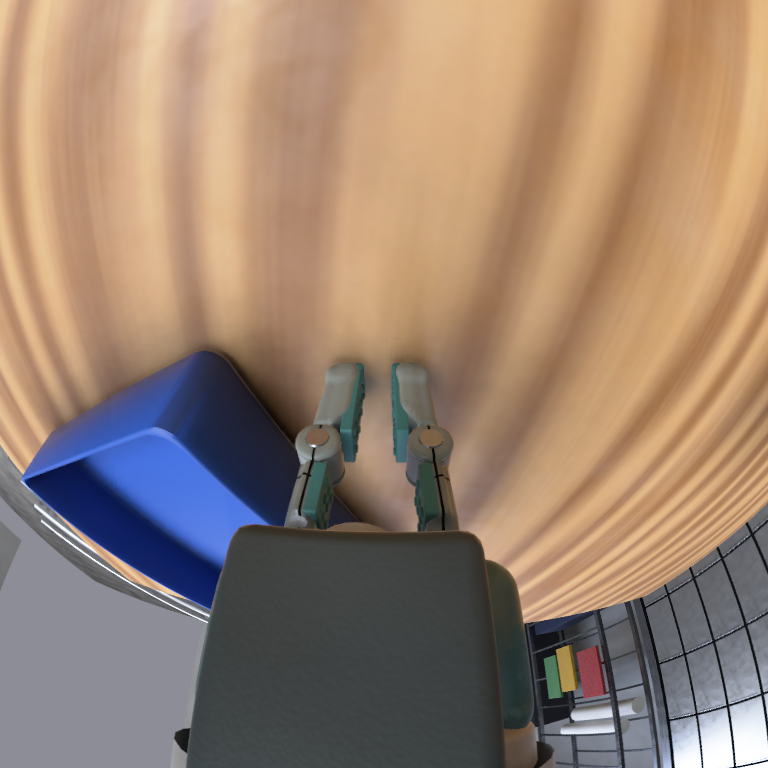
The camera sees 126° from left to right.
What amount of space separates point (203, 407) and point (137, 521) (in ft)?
0.650

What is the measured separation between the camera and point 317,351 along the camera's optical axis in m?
0.122

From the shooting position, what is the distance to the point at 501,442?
15.2 cm

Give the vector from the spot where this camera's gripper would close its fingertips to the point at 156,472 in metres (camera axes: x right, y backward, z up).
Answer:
(-0.133, -0.052, -0.047)

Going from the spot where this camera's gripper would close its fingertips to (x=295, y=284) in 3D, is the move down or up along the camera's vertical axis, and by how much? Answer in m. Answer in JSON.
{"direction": "up", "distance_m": 0.037}

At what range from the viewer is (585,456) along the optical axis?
0.524 feet

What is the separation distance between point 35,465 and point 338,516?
181 mm

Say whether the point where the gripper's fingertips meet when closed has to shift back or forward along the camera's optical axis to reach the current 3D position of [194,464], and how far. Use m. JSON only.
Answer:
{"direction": "forward", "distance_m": 0.044}

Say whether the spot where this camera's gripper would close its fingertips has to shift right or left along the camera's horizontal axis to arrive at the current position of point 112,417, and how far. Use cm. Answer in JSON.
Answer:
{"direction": "left", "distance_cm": 10.5}

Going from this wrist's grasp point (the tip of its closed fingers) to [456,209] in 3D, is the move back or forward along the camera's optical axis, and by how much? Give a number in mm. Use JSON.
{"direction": "back", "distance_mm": 30}

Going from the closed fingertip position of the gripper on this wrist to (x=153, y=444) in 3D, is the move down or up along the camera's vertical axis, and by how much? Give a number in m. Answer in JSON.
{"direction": "down", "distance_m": 0.027}

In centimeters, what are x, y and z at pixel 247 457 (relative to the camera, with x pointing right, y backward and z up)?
(-4.9, -11.6, -2.6)

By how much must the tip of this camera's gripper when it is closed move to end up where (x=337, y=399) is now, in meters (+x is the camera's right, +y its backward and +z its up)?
(-0.012, 0.013, 0.000)

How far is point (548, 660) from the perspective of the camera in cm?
232.8

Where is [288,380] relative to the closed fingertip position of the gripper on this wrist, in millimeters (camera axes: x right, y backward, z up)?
(-34, -10, 7)

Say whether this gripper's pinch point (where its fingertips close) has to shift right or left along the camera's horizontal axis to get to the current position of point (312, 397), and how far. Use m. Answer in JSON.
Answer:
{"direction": "left", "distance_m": 0.026}

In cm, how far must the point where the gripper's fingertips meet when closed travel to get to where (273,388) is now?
4.4

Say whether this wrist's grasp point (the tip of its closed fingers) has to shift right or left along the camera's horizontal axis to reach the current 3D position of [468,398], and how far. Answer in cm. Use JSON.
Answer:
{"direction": "right", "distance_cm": 3.6}

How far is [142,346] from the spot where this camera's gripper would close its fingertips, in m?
0.100

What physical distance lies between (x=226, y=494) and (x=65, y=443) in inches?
3.79
